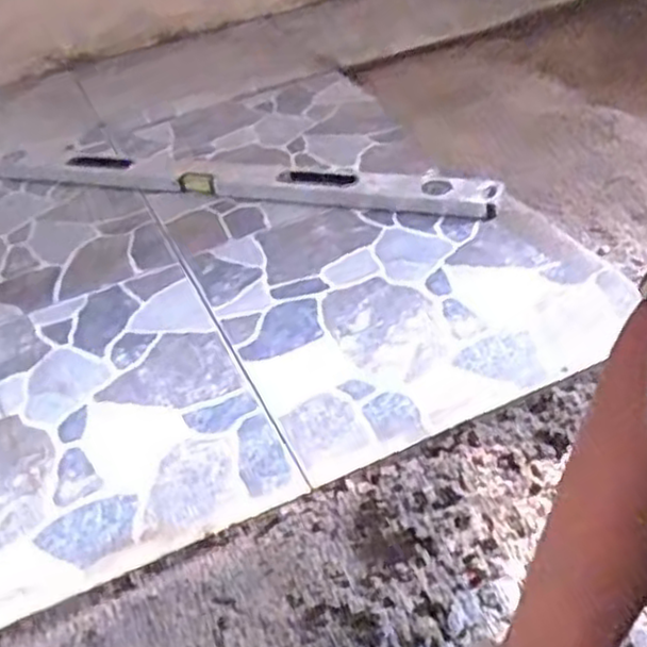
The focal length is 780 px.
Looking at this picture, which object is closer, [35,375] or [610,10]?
[35,375]

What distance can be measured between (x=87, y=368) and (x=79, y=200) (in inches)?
12.77

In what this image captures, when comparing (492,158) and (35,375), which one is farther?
(492,158)

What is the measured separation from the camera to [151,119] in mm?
1200

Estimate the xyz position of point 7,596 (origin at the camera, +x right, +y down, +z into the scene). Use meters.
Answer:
(-0.247, 0.214, 0.607)

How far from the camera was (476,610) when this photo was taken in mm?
582

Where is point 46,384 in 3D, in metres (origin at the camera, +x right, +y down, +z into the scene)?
(-0.280, 0.062, 0.787)

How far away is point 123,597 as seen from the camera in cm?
62.0

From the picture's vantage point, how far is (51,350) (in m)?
0.83

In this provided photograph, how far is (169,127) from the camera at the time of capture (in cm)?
117.4

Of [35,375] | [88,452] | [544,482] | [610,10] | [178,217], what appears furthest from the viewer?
[610,10]

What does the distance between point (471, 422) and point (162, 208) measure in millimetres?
525

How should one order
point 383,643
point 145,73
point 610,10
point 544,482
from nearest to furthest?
point 383,643
point 544,482
point 610,10
point 145,73

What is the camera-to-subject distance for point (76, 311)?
88.1 cm

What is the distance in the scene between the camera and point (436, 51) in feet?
4.29

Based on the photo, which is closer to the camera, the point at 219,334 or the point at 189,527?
the point at 189,527

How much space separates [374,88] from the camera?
3.928 feet

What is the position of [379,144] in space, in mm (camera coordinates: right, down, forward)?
(78, -250, 1083)

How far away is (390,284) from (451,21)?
76.1 centimetres

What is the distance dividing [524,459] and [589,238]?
35.4 centimetres

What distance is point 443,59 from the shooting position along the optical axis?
128.7 cm

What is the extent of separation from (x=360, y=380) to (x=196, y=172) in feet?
1.50

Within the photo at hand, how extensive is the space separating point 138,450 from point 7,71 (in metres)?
0.97
